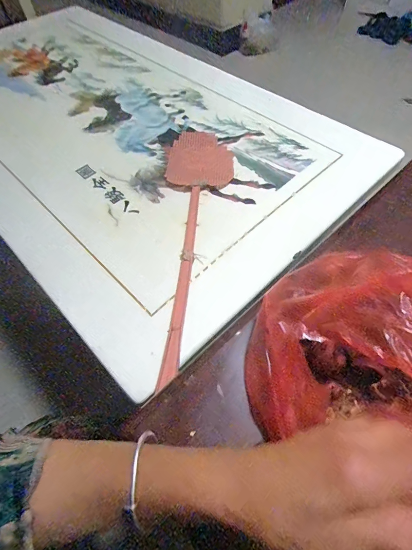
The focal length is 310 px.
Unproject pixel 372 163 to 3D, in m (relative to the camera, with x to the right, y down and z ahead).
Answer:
(0.305, -0.204, 0.577)

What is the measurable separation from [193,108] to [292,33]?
149.6 cm

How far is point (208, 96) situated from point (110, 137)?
23.7 centimetres

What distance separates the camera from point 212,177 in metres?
0.562

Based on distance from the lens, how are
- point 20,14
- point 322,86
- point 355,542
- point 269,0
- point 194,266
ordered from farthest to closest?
point 322,86, point 269,0, point 20,14, point 194,266, point 355,542

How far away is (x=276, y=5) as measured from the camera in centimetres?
161.4

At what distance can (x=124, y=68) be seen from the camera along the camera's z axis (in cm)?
78.7

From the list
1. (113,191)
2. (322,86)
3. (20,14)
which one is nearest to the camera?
(113,191)

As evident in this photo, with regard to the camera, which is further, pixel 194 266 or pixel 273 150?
pixel 273 150

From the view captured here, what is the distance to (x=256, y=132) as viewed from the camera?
24.78 inches

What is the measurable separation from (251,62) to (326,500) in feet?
6.622

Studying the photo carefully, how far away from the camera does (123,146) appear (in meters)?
0.636

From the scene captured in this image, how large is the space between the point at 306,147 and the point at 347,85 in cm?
139.7

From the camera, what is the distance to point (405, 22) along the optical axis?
1.709 metres

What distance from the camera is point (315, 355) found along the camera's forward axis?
290 millimetres

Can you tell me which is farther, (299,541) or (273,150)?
(273,150)

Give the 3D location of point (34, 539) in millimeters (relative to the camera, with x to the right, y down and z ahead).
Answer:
(-120, 184, 220)

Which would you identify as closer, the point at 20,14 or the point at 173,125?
the point at 173,125

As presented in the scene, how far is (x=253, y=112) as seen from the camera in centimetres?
66.3

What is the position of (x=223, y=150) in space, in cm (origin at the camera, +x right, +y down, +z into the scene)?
(3.3, -23.8, 60.4)

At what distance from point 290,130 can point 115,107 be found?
14.98 inches

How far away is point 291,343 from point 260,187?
341 mm

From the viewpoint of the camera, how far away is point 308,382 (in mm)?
288
